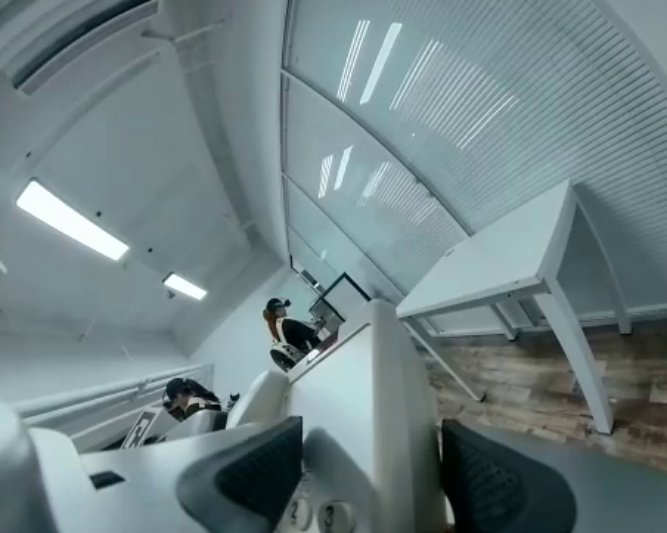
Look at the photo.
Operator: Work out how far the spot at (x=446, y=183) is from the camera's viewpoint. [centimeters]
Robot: about 104.8 cm
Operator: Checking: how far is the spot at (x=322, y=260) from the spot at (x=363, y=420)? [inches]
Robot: about 125.3 in
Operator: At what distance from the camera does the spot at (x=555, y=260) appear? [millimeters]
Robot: about 366 mm
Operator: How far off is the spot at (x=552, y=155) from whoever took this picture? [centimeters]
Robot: about 56.3 cm
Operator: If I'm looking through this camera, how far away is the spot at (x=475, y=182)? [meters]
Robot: about 0.910 m
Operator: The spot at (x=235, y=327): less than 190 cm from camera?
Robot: no
